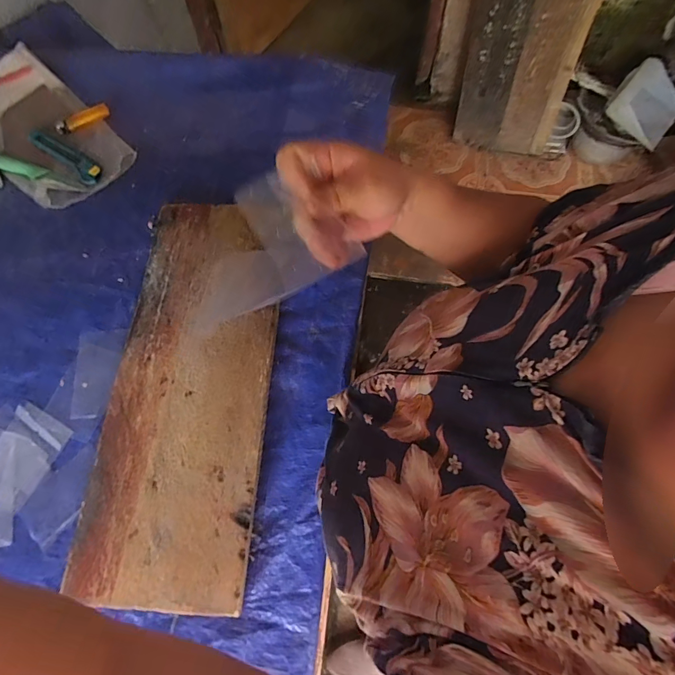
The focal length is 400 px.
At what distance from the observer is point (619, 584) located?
0.158 metres

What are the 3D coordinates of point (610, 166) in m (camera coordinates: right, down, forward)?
(1.058, -0.662, 1.566)

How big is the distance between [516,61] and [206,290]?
54.89 inches

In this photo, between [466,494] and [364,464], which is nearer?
[466,494]

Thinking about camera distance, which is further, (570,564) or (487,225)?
(487,225)

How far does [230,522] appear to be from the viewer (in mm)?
426

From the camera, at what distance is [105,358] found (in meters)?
0.515

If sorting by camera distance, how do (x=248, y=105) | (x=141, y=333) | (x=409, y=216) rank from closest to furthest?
1. (x=409, y=216)
2. (x=141, y=333)
3. (x=248, y=105)

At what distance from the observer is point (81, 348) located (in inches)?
20.48

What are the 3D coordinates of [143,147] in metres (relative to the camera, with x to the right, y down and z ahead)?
(-0.288, -0.283, 0.602)

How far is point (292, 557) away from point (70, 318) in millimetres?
412

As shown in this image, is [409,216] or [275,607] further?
[275,607]

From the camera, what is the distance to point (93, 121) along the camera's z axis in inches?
24.80

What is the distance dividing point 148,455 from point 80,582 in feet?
0.436

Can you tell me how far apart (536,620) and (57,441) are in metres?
0.516

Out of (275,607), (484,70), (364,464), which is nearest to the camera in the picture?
(364,464)

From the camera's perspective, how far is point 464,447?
248 mm

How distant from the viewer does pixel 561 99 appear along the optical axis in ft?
4.747

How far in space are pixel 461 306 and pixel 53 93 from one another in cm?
72.4

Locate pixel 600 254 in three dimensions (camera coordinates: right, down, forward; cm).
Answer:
(15.9, -5.1, 24.5)

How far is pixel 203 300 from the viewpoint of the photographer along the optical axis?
0.510m

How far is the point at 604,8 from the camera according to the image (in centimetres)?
121.8

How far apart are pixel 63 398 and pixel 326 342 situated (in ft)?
1.083
